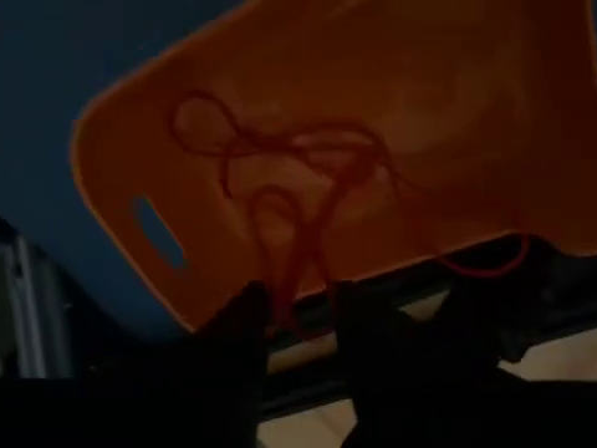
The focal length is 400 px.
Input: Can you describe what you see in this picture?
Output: In a dim view, a tangled red cord lies in and over the edge of an orange plastic tray with a slot in one end, on a blue surface, with dark gripper parts at the bottom.
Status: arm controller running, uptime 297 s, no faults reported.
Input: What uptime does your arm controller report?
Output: My arm controller reports an uptime of 297 s.
Input: Give me the depth of the orange-red basket located at (387,136).
Output: 0.161 meters from the camera.
